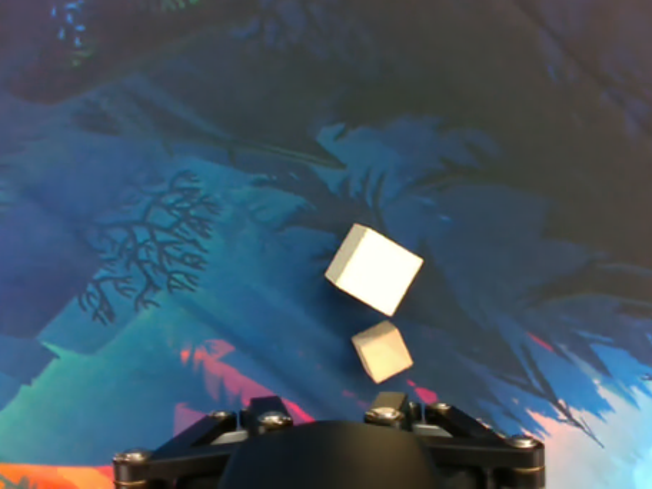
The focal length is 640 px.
### 0.4 in of clearance, enough for the smaller cube @ (x=382, y=352)? True or false?
False

### Depth to the smaller cube @ (x=382, y=352), please. Report lengths in inches. Round it. Just the number.
12

### Compute the depth of the bigger cube @ (x=373, y=269) in camera coordinates. Report lengths in inches. Round it. Just the number.
11

